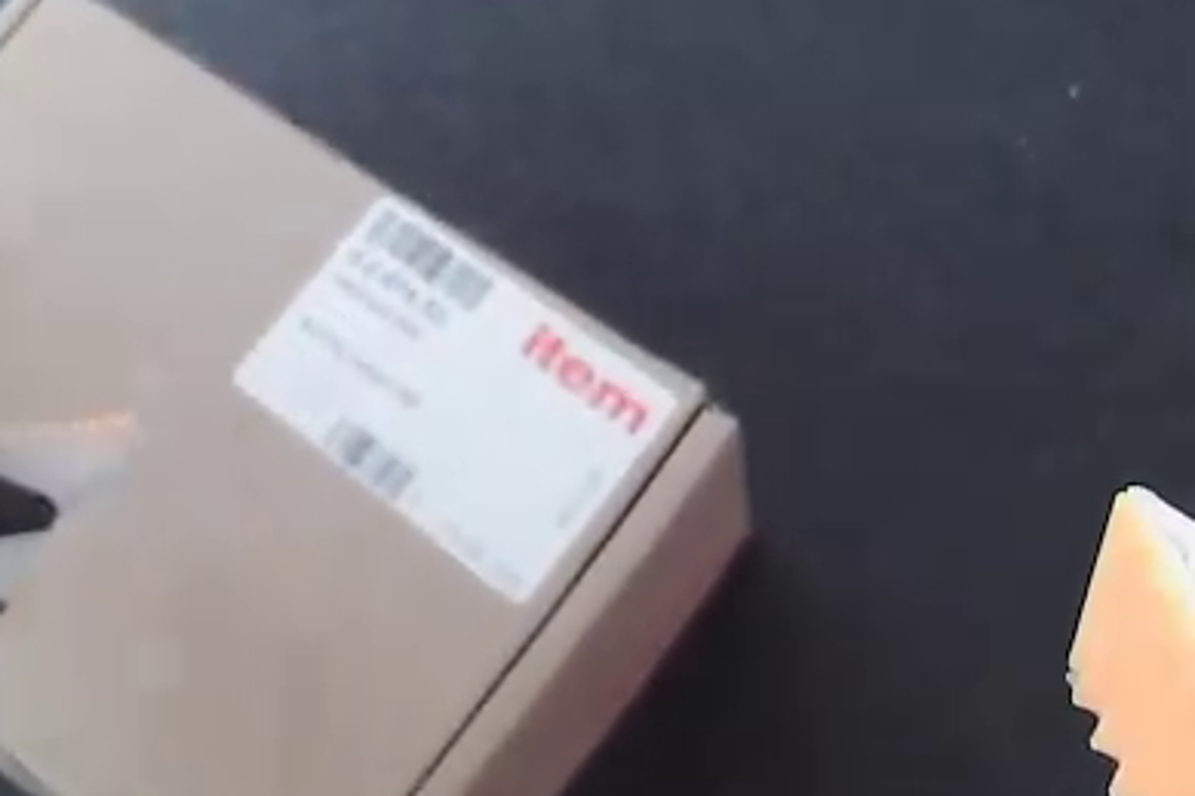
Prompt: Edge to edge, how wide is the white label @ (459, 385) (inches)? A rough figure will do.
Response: Around 2 inches, I'd say.

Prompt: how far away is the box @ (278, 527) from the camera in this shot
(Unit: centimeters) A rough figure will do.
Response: It's about 29 centimeters away.

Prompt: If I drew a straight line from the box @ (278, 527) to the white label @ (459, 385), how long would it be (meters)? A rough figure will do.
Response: The distance is about 0.04 meters.

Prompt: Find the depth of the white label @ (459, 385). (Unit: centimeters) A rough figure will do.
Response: 29 centimeters or so.

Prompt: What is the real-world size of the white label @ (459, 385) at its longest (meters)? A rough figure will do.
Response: 0.07 meters, roughly.

